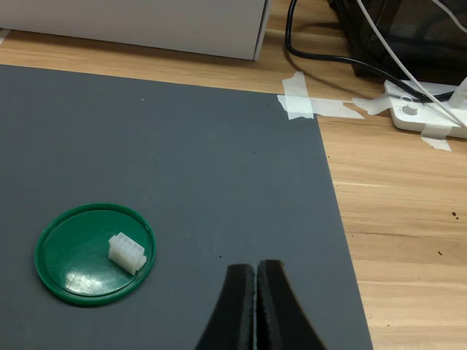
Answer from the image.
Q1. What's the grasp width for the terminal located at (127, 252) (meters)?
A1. That'd be about 0.020 m.

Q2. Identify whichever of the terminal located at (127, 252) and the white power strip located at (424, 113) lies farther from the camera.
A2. The farther one is the white power strip.

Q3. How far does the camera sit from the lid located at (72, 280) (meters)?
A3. I'd say 0.319 m.

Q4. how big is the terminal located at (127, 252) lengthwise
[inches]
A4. I'd say 1.2 in.

